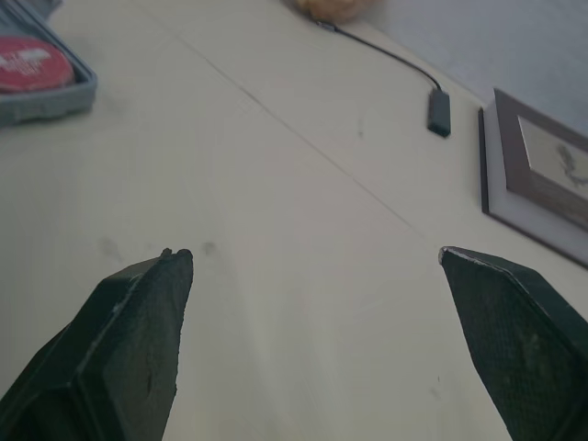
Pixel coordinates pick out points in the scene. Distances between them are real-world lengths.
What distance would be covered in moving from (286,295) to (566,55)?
542 millimetres

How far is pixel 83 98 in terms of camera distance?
0.23m

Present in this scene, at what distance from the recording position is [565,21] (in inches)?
18.80

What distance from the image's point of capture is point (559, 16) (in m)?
0.48

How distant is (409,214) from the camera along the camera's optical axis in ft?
0.97

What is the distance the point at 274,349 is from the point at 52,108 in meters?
0.20

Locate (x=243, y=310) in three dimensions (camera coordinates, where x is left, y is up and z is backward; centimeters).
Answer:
(2.7, -4.6, -18.9)

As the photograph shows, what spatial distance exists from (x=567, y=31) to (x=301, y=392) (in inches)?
22.86

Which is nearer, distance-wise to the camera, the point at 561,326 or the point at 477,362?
the point at 561,326

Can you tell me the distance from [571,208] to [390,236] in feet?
0.62

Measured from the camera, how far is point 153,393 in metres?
0.07

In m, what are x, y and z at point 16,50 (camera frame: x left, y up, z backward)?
(0.172, 0.106, -0.224)

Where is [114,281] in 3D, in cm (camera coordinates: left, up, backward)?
(3.5, -1.2, -7.0)

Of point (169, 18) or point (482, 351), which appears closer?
point (482, 351)

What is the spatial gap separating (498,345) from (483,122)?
466 mm

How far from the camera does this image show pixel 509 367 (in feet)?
0.23

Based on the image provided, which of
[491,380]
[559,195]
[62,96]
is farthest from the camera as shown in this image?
[559,195]

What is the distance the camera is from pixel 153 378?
2.75 inches

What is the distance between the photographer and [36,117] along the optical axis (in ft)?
0.71

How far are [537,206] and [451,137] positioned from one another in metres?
0.13

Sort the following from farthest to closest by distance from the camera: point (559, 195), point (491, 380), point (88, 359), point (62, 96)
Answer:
1. point (559, 195)
2. point (62, 96)
3. point (491, 380)
4. point (88, 359)

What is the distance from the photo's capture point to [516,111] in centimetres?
43.4

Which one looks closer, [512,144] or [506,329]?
[506,329]
